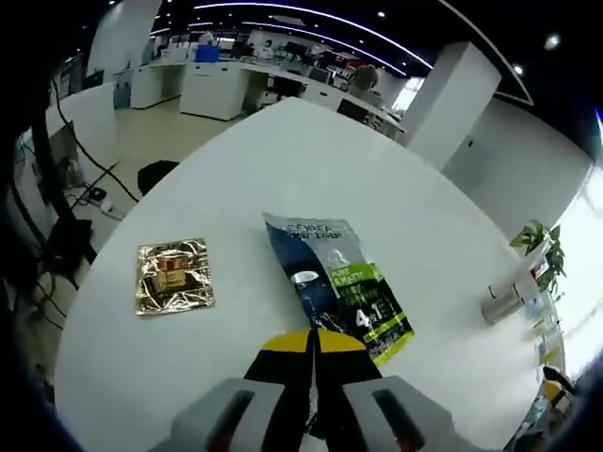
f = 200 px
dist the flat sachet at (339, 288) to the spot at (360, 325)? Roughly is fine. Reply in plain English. The distance of the flat sachet at (339, 288) from the spot at (360, 325) is about 0.03 m.
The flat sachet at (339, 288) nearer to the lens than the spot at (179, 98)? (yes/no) yes
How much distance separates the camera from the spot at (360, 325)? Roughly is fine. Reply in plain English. The estimated depth of the spot at (360, 325) from the camera is 0.14 m.
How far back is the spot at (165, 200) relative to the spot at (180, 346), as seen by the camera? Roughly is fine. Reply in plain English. Depth-wise, the spot at (165, 200) exceeds the spot at (180, 346) by 0.07 m.
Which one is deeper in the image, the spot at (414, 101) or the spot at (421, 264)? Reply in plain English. Comparing the spot at (421, 264) with the spot at (414, 101), the object at greater depth is the spot at (414, 101).
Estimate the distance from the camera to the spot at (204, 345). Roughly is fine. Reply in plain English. The spot at (204, 345) has a depth from the camera of 0.11 m.
